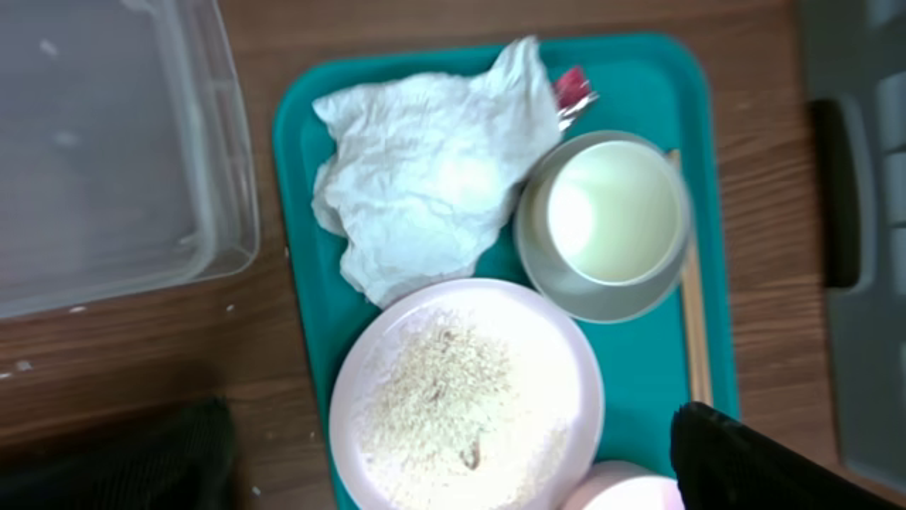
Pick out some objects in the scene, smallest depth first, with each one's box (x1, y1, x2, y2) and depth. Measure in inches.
1. white cup: [517, 132, 691, 322], 9.6 in
2. crumpled white napkin: [313, 37, 561, 307], 10.5 in
3. clear plastic container: [0, 0, 259, 317], 10.8 in
4. red foil wrapper: [554, 67, 599, 130], 11.2 in
5. white plate: [328, 279, 604, 510], 12.4 in
6. gray plastic crate: [800, 0, 906, 492], 13.0 in
7. teal tray: [273, 34, 739, 476], 13.3 in
8. wooden chopsticks: [667, 150, 713, 405], 13.8 in

